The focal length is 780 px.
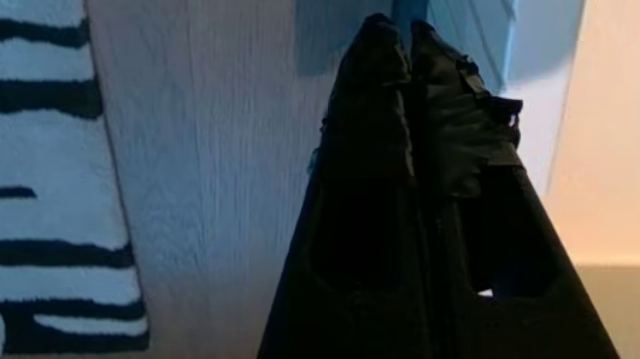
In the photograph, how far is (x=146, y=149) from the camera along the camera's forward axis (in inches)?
28.39

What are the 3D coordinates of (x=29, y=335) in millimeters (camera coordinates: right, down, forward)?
(-313, 165, 859)

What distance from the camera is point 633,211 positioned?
0.392 m

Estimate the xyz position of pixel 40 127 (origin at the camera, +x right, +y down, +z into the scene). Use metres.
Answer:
(-0.252, -0.048, 0.698)

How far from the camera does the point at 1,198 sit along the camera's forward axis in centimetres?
74.6

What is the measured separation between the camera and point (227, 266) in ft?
2.675

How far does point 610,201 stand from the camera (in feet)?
1.271

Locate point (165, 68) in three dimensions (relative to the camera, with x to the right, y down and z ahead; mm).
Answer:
(-134, -98, 669)

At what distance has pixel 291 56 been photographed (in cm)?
66.7

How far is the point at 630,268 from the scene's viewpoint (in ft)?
1.342

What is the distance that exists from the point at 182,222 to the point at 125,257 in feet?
0.245

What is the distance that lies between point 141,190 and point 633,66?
1.700ft

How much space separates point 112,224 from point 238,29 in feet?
0.818

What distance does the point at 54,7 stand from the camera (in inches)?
24.71

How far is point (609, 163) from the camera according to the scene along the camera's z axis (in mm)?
373
